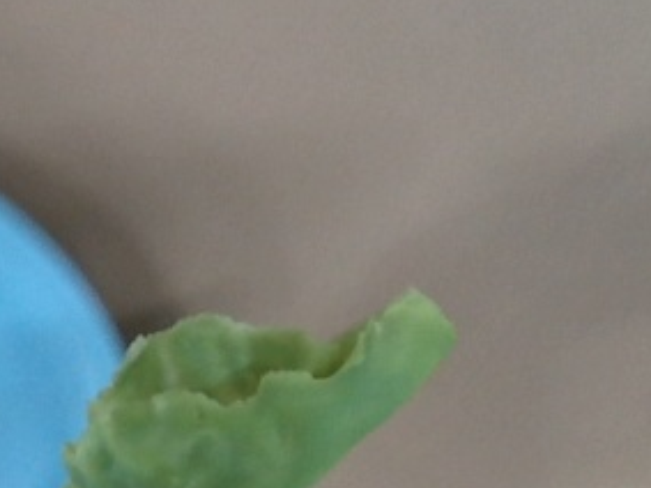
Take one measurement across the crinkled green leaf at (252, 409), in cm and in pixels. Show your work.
Real size ≈ 3.4 cm
Endpoints: (183, 320), (310, 484)
Size in pixels = √((310 - 183)² + (484 - 320)²) = 207 px
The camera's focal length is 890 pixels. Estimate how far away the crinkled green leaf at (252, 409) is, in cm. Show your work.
Depth = focal length × real size / size in pixels = 890 × 3.4 / 207 = 14.6 cm
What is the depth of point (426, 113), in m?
0.255
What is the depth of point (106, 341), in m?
0.273
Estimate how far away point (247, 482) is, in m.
0.142
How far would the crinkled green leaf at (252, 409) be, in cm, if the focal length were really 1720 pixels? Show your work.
Depth = focal length × real size / size in pixels = 1720 × 3.4 / 207 = 28.3 cm
